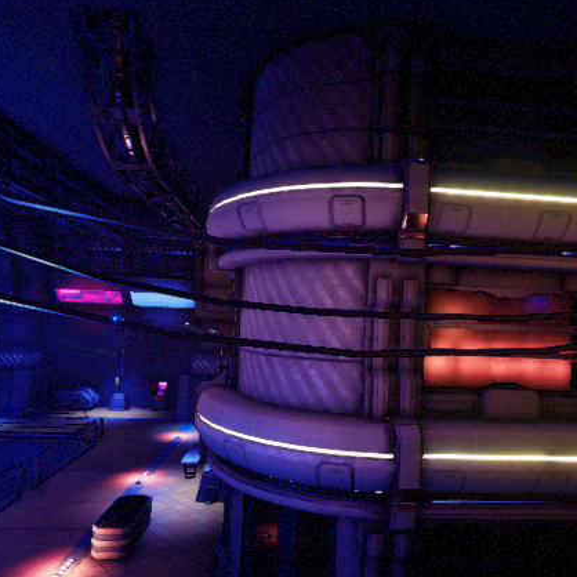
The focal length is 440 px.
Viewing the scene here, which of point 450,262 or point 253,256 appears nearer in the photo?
point 450,262

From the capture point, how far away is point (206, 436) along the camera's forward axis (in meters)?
9.44

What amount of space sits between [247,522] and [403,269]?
702 cm

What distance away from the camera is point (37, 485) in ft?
54.5

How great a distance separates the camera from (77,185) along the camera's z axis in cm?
1756

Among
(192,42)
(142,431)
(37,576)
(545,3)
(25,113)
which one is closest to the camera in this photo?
(545,3)

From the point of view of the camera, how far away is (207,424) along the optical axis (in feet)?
31.1

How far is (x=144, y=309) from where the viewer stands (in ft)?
103

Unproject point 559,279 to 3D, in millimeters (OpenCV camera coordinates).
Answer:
(5654, -183, 8759)

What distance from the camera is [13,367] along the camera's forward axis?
27841 mm

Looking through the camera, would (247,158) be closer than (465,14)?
No

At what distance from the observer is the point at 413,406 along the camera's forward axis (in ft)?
26.6

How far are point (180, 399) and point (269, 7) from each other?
75.0 ft

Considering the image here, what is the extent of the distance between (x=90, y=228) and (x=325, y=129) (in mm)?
14718

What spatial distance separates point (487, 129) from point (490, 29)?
2.04m

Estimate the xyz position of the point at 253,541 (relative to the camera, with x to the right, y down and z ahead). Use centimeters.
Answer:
(-79, 592, 1037)

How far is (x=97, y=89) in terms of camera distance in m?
12.9

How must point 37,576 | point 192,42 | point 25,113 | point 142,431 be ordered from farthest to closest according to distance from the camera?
point 142,431 > point 25,113 > point 37,576 > point 192,42

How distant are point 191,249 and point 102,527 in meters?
20.0

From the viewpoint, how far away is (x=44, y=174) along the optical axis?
15309mm

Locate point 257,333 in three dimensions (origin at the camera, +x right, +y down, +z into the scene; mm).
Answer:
(-655, 1002, 9884)

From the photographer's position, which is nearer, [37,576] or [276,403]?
[276,403]

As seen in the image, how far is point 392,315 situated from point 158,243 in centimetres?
2893
